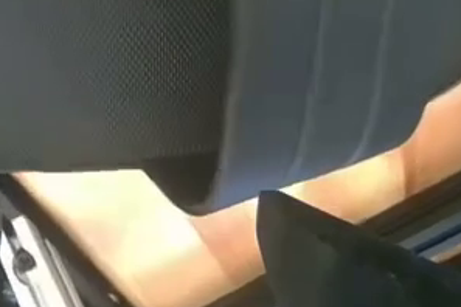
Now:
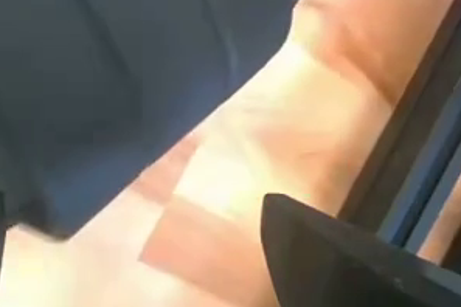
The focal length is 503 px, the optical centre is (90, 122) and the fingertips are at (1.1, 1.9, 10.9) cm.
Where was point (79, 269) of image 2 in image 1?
[137, 196]
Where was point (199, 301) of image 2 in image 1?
[199, 250]
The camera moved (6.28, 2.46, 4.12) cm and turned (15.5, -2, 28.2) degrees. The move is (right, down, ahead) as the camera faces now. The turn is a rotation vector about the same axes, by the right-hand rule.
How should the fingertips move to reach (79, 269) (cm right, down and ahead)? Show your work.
In image 1: (137, 196)
Lens distortion: small
With the camera's turn undone = (137, 196) rotated by (-15.5, 2, -28.2) degrees = (225, 300)
Parallax in x = 225 - 79 = 146 px
Pixels from centre = 225 - 90 = 135 px
Depth = (focal length * move right - pixels from centre * move ahead) / parallax = (503 * 6.28 - 135 * 4.12) / 146 = (3158.84 - 556.2) / 146 = 2602.64 / 146 = 17.8 cm
Right of the camera = (x - centre x) * depth / focal length = (79 - 90) * 17.8 / 503 = -0.4 cm
Down from the camera = (y - centre y) * depth / focal length = (269 - 122) * 17.8 / 503 = 5.2 cm
From the fingertips = (right, down, depth) - fingertips = (-0.4, 5.2, 17.8) - (1.1, 1.9, 10.9) = (-1.5, 3.3, 6.9) cm
Between the fingers? no
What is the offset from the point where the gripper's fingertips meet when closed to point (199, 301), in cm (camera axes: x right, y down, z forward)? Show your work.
In image 1: (199, 250)
Lens distortion: small
With the camera's turn undone = (199, 250) rotated by (-15.5, 2, -28.2) degrees = (316, 323)
Parallax in x = 316 - 199 = 117 px
Pixels from centre = 316 - 90 = 226 px
Depth = (focal length * move right - pixels from centre * move ahead) / parallax = (503 * 6.28 - 226 * 4.12) / 117 = (3158.84 - 931.12) / 117 = 2227.72 / 117 = 19.0 cm
Right of the camera = (x - centre x) * depth / focal length = (199 - 90) * 19.0 / 503 = 4.1 cm
Down from the camera = (y - centre y) * depth / focal length = (301 - 122) * 19.0 / 503 = 6.8 cm
From the fingertips = (right, down, depth) - fingertips = (4.1, 6.8, 19.0) - (1.1, 1.9, 10.9) = (3.0, 4.9, 8.1) cm
Between the fingers? no
